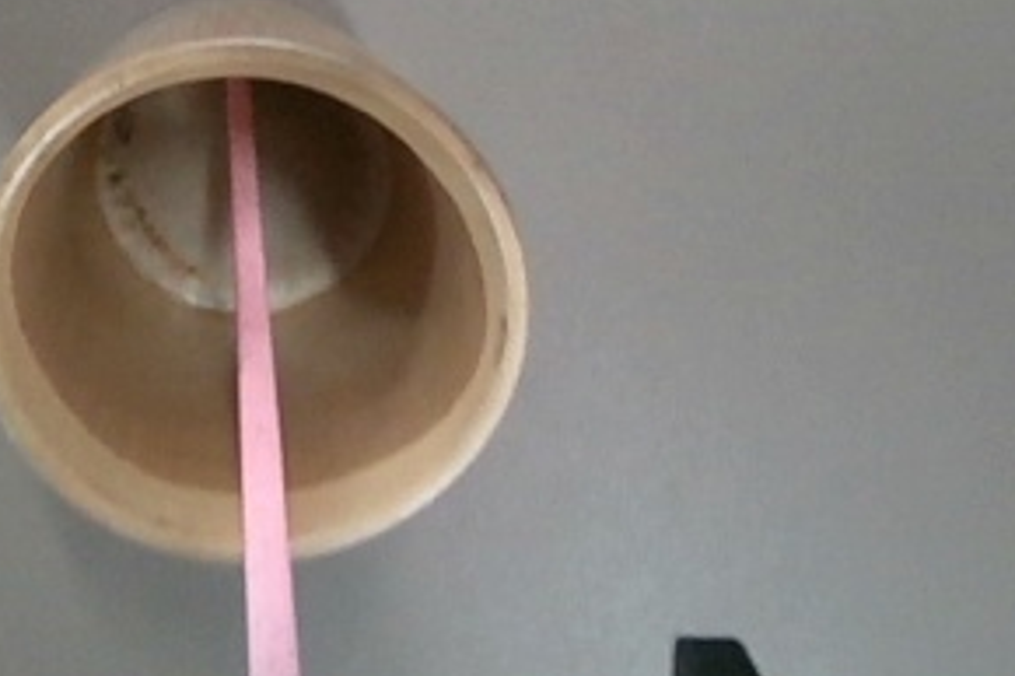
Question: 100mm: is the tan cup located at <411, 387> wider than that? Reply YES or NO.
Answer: NO

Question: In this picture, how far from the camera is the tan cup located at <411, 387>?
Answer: 0.231m

